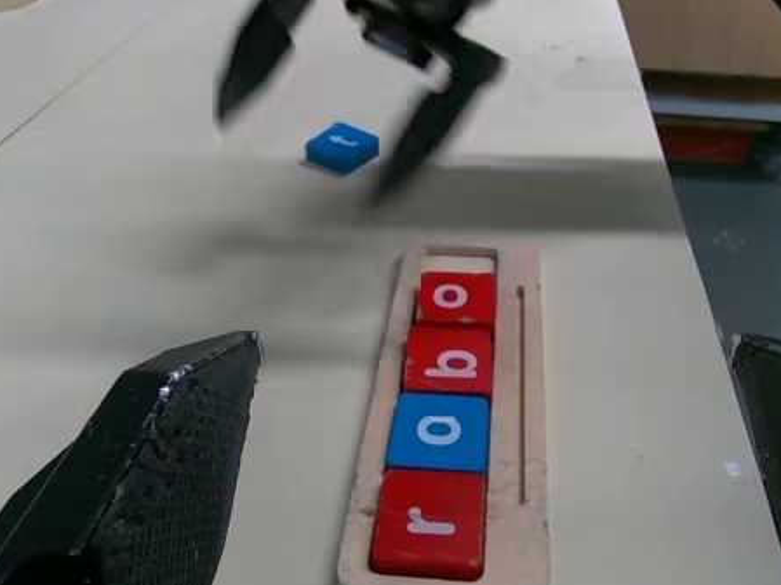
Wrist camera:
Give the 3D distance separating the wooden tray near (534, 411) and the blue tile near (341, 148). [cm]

20.0 centimeters

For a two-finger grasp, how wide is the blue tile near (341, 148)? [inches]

1.6 inches

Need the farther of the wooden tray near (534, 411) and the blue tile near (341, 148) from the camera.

the blue tile

